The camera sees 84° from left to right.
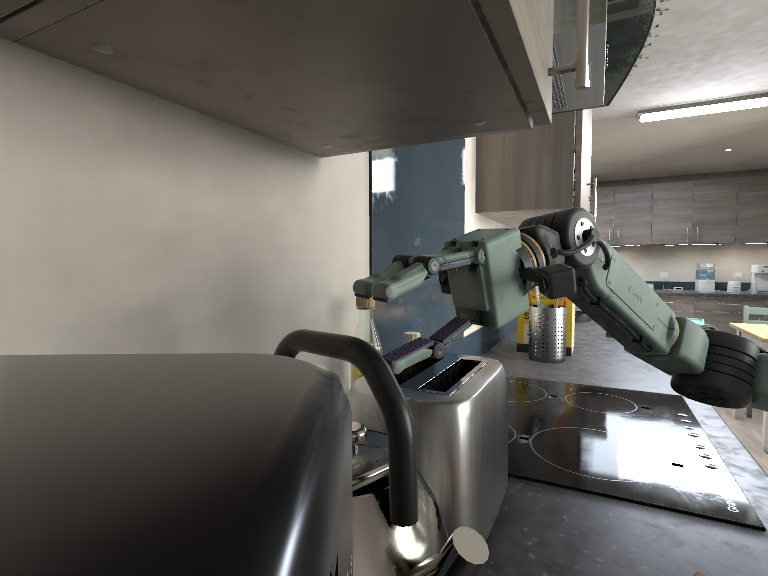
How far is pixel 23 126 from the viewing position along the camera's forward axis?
31.0 cm

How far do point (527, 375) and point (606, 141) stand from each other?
3.325 m

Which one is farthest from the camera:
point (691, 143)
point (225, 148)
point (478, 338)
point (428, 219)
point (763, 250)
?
point (763, 250)

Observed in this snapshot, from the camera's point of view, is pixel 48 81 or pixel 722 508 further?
pixel 722 508

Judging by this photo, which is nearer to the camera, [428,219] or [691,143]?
[428,219]

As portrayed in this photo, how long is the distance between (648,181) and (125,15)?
20.642 ft

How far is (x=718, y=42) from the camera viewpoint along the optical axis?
6.819 ft

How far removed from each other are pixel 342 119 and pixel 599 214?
5654mm

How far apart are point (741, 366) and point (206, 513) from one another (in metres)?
0.733

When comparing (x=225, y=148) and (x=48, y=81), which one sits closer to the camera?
(x=48, y=81)

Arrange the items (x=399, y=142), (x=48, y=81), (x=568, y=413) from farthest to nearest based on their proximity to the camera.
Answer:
(x=568, y=413), (x=399, y=142), (x=48, y=81)

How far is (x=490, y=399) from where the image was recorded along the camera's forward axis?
1.667 ft

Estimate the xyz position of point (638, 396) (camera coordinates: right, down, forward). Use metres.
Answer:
(0.623, 0.266, 1.044)

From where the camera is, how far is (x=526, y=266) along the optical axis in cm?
39.6

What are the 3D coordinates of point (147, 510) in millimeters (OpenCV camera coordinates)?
(-33, 31, 60)

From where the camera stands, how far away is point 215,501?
0.205 feet

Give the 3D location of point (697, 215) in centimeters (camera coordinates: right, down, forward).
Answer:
(360.6, -83.4, 490.2)

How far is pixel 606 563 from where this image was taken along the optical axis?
47.3cm

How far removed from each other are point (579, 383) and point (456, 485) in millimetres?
883

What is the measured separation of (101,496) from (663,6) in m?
2.429

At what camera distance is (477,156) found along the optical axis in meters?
1.423

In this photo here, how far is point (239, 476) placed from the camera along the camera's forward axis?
70 mm

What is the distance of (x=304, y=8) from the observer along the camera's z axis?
0.863 ft
